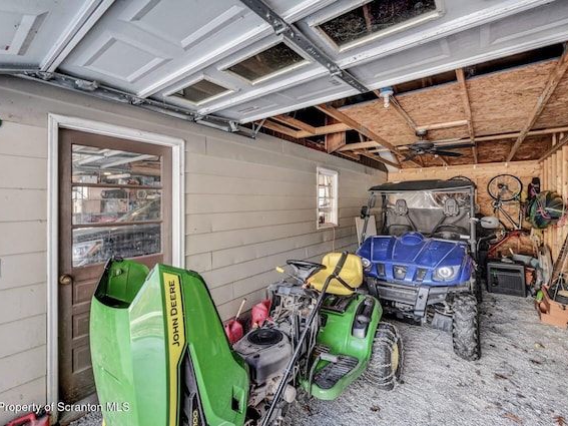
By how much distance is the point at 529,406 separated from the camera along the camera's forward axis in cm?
226

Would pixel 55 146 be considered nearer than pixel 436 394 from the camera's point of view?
Yes

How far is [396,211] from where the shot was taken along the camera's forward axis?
4.40 metres

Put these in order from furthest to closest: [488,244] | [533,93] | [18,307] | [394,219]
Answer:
1. [488,244]
2. [394,219]
3. [533,93]
4. [18,307]

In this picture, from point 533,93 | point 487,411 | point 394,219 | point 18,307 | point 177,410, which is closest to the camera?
point 177,410

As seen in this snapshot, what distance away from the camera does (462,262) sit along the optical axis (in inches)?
119

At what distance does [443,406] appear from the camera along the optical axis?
89.0 inches

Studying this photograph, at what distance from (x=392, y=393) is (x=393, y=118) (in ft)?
10.2

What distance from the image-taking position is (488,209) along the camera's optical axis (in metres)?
7.58

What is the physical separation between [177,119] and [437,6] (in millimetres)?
2368

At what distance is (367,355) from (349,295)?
568 mm

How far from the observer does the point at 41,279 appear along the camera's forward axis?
6.38ft

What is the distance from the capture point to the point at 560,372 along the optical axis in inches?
107

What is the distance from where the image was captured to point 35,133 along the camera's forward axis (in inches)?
75.2

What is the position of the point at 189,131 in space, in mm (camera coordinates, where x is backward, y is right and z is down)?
(-2939, -1014, -872)

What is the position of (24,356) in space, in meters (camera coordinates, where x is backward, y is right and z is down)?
(-1.88, -1.81, 1.00)

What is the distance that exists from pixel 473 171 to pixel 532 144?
1872mm

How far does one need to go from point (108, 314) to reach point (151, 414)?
42 cm

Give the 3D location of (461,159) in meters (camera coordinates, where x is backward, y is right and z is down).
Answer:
(-7.43, 4.69, -1.41)

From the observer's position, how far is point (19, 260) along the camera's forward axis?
185cm

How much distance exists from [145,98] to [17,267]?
1.55 m

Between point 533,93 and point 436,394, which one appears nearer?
point 436,394

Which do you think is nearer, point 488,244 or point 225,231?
point 225,231
